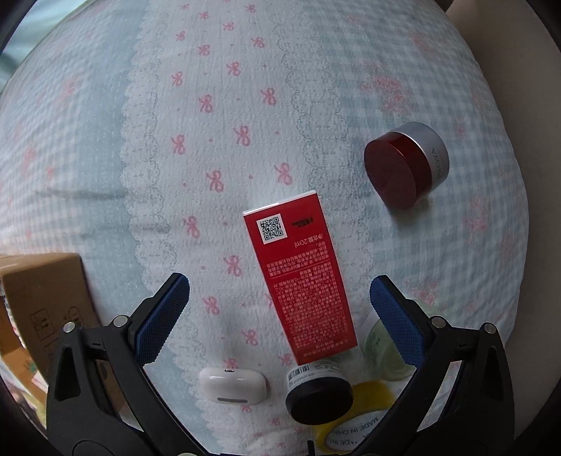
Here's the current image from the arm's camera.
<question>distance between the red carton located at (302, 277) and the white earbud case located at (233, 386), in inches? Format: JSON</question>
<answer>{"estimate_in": 5}</answer>
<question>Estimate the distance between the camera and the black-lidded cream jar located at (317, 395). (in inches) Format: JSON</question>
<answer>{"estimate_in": 4}</answer>
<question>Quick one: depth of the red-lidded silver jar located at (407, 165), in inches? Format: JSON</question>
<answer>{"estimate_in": 4}</answer>
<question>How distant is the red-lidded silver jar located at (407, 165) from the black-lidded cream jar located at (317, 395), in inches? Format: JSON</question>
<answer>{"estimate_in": 6}</answer>
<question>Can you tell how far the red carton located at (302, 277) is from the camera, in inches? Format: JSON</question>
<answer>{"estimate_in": 4}</answer>
